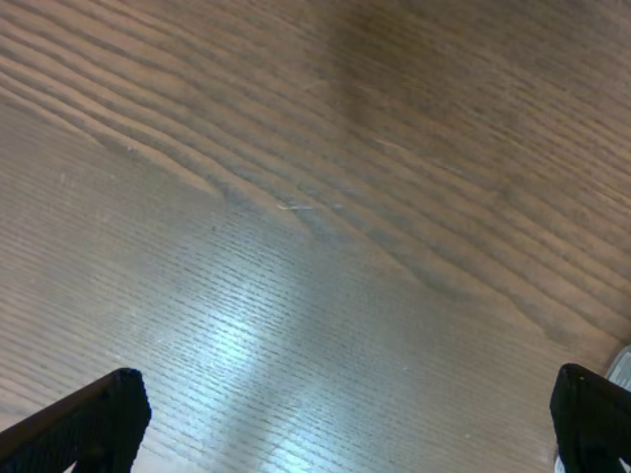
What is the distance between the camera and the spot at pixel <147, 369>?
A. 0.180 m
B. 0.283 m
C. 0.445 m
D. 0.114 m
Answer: B. 0.283 m
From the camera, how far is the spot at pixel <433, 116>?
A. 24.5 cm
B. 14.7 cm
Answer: A. 24.5 cm
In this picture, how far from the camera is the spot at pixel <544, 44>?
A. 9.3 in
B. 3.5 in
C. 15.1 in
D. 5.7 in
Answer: A. 9.3 in
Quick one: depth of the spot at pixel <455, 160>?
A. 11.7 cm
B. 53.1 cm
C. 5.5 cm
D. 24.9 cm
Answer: D. 24.9 cm
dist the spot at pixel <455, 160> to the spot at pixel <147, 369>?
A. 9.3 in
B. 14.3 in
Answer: A. 9.3 in
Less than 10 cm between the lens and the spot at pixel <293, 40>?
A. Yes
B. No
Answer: B. No
